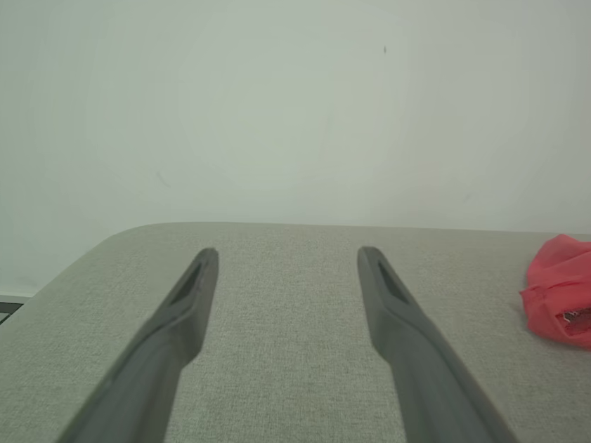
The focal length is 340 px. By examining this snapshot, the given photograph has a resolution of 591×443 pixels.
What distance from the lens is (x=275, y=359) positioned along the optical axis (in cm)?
26.0

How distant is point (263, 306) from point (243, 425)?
118 millimetres

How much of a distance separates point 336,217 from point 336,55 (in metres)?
0.283

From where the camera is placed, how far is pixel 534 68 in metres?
0.573

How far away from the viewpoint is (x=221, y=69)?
1.956 feet

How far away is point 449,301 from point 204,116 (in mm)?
508

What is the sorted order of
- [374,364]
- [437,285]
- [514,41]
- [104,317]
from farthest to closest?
1. [514,41]
2. [437,285]
3. [104,317]
4. [374,364]

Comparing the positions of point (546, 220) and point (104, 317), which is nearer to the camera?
point (104, 317)

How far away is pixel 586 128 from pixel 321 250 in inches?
21.31

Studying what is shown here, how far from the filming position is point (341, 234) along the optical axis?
18.66 inches

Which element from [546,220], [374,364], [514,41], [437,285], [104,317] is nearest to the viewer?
[374,364]

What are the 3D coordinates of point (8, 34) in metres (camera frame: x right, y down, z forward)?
(-0.513, -0.338, 0.589)

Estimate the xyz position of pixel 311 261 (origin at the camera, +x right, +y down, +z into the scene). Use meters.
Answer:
(0.018, 0.046, 0.395)

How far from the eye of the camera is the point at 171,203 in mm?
683

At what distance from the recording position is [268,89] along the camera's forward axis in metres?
0.603

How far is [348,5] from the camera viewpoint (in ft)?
1.827

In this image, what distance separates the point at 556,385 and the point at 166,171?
2.131 ft

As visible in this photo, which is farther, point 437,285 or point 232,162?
point 232,162

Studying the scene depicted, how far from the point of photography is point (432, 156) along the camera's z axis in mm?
630

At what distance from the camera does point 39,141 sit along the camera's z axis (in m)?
0.653

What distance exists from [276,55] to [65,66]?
1.255 feet

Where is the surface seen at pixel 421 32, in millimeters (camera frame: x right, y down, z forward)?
(200, -300, 564)

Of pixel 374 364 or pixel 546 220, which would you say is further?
pixel 546 220
